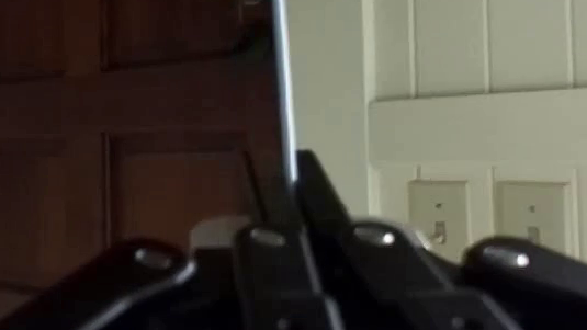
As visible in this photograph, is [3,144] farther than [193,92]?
Yes

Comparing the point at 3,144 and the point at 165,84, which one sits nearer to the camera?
the point at 165,84

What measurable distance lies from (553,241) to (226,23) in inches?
20.57

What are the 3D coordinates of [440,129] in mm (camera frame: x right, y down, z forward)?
(163, -42, 966)

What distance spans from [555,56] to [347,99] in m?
0.239

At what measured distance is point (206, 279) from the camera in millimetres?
127

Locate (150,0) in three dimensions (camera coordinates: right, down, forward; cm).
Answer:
(-22.5, -26.2, 125.3)

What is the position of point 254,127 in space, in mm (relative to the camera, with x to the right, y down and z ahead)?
(-57, -53, 1147)

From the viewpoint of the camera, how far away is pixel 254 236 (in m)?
0.131

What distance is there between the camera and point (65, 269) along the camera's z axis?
140.4cm

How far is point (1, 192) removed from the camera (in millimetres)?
1494

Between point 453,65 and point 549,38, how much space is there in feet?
0.337

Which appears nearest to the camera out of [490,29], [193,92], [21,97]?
[490,29]

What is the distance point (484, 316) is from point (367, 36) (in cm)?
92.0

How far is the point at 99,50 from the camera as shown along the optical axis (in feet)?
4.363

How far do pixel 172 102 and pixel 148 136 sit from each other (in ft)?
0.254

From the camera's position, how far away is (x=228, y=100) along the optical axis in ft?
3.842

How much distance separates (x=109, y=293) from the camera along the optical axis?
110mm

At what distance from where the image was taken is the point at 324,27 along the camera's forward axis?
3.397 ft

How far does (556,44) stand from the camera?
90.2cm

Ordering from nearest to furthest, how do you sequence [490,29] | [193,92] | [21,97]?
[490,29] < [193,92] < [21,97]

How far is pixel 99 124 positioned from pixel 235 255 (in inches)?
49.50

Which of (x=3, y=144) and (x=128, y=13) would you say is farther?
(x=3, y=144)
